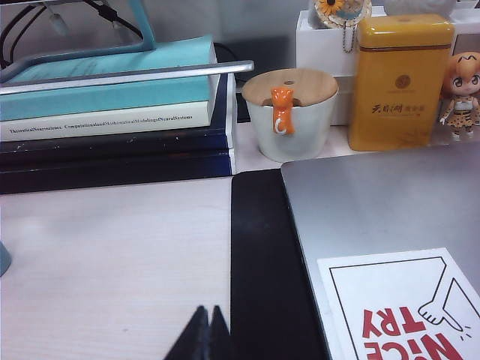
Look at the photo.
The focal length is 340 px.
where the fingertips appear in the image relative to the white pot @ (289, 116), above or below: below
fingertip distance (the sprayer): 28.2 centimeters
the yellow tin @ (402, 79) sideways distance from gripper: 15.6 centimeters right
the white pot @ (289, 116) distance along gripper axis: 26.0 centimeters
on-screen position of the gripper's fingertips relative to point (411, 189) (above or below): below
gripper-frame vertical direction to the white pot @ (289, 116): down
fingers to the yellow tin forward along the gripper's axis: 27.5 centimeters
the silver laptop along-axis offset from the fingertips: 18.4 centimeters
